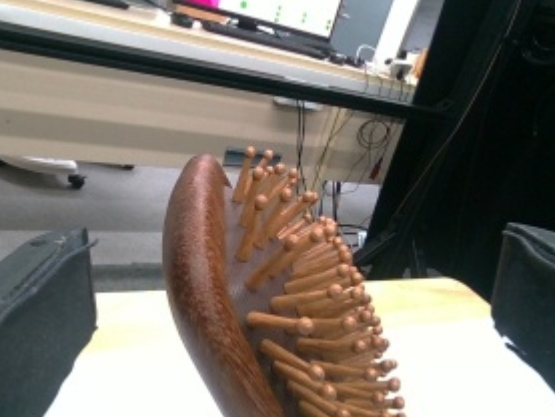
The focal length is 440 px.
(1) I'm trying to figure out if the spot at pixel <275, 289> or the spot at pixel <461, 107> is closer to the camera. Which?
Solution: the spot at pixel <275, 289>
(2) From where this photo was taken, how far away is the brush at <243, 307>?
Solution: 8.5 cm
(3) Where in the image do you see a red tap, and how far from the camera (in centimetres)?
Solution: no red tap in view
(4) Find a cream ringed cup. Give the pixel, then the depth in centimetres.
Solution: not in this picture
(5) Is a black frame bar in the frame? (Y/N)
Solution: Y
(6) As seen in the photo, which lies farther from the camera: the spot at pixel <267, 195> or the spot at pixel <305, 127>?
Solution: the spot at pixel <305, 127>
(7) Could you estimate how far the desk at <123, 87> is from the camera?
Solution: 120.0 cm
